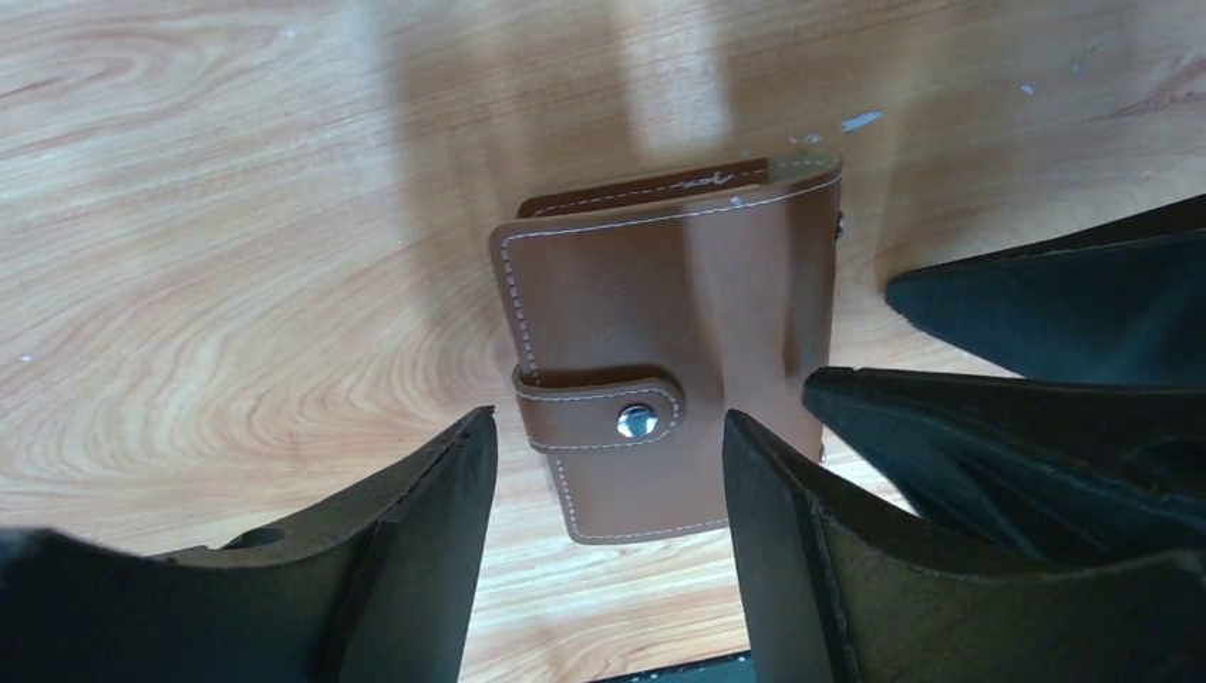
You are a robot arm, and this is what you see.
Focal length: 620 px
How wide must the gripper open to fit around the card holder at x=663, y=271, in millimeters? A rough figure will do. 78 mm.
